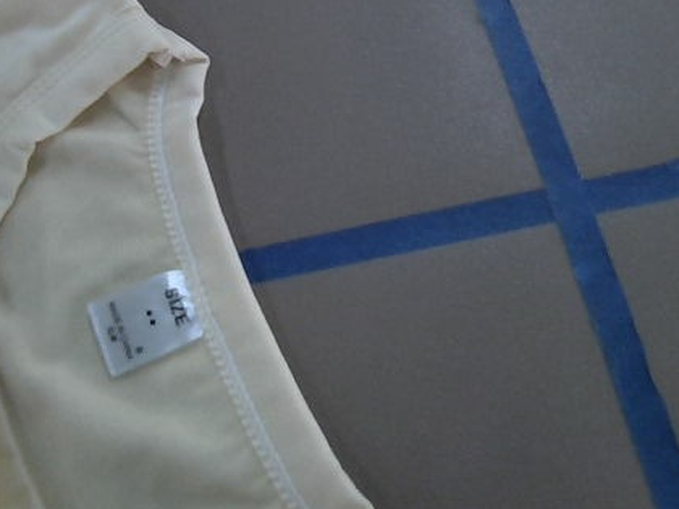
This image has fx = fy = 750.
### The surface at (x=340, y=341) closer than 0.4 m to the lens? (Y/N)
Y

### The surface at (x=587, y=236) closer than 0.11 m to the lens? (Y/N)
N

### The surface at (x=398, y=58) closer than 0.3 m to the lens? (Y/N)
Y

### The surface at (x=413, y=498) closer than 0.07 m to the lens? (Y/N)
N

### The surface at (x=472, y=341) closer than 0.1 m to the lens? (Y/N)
N

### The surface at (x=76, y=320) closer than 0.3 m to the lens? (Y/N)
Y

